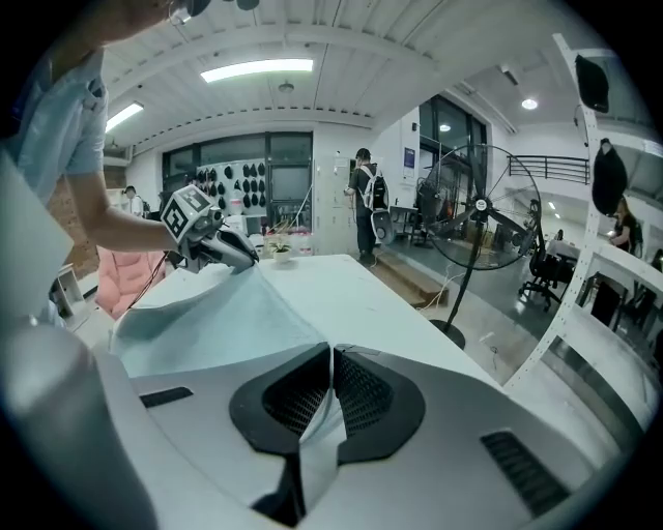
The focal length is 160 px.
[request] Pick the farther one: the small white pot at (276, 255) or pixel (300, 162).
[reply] The farther one is pixel (300, 162).
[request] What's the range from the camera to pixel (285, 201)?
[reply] It's roughly 307 cm from the lens.
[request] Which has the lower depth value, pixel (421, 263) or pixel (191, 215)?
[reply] It's pixel (191, 215).
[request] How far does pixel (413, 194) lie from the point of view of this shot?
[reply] Depth: 313 cm.
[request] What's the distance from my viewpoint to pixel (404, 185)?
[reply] Close to 303 cm.
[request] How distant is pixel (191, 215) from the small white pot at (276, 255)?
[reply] 32 cm
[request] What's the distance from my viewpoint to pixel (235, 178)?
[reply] About 273 cm.
